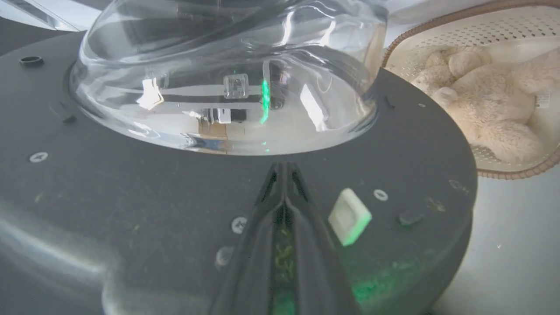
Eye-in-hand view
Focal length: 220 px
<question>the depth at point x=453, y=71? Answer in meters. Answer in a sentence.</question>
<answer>The estimated depth of point x=453, y=71 from the camera is 0.376 meters.</answer>
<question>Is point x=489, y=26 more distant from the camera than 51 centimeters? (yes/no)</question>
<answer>no</answer>
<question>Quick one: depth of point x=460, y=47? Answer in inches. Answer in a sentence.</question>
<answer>The z-distance from the camera to point x=460, y=47 is 15.3 inches.</answer>
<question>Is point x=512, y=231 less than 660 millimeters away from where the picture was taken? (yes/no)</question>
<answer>yes</answer>
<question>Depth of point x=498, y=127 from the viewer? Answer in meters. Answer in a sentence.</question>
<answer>The estimated depth of point x=498, y=127 from the camera is 0.319 meters.</answer>
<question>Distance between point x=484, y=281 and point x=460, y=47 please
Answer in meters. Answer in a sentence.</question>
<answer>Point x=484, y=281 and point x=460, y=47 sit about 0.478 meters from each other.</answer>
